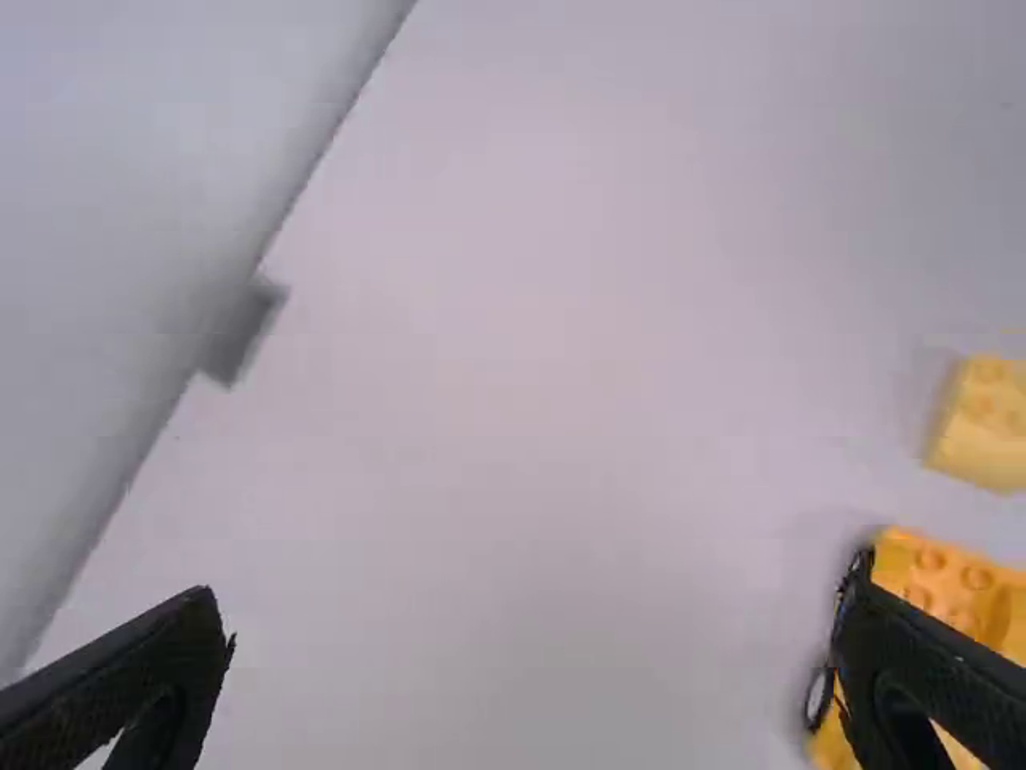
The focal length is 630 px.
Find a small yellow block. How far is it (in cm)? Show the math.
Position in the image: (981, 424)
Edge pixels: (974, 355), (974, 485)
Size in pixels = 485 - 355 = 130 px
Physical size ~ 5.3 cm
Distance from the camera = focal length * physical size / size in pixels = 630 * 5.3 / 130 = 25.7 cm
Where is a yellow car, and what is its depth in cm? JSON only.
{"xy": [946, 586], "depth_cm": 23.0}
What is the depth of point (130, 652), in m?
0.073
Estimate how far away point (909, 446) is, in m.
0.266
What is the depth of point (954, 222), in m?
0.286
